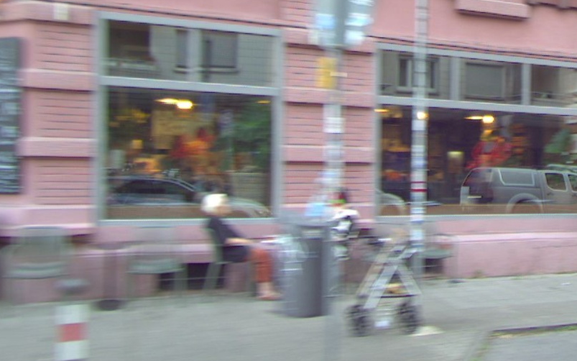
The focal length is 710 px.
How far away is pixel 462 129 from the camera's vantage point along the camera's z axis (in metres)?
15.2

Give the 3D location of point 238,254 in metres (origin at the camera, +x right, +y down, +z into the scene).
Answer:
(-0.52, 0.79, 8.16)

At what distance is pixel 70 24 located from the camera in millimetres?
8362

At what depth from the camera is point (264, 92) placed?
929cm

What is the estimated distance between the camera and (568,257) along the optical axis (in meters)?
9.93

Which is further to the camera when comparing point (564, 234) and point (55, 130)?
point (564, 234)

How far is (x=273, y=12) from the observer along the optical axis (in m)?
8.90

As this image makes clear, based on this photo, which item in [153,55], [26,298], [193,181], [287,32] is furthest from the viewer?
[153,55]

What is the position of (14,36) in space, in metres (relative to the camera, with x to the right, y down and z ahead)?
(-2.78, -1.45, 8.28)

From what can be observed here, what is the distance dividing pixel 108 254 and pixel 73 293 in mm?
515

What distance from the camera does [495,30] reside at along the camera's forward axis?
977cm

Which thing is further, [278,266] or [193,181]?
[193,181]

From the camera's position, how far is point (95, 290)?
331 inches

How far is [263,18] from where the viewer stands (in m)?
8.85

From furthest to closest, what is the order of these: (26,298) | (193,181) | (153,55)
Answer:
(153,55), (193,181), (26,298)

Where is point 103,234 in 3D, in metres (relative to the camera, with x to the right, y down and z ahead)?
(-1.96, 0.57, 8.47)

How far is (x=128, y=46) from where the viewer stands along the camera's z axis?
45.9 ft

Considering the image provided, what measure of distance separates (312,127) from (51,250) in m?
3.13

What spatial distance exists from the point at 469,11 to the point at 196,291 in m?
5.12

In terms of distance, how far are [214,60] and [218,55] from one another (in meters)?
0.13

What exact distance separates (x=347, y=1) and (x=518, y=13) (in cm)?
584

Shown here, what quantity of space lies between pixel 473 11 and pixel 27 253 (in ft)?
20.5

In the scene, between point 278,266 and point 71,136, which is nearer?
point 278,266
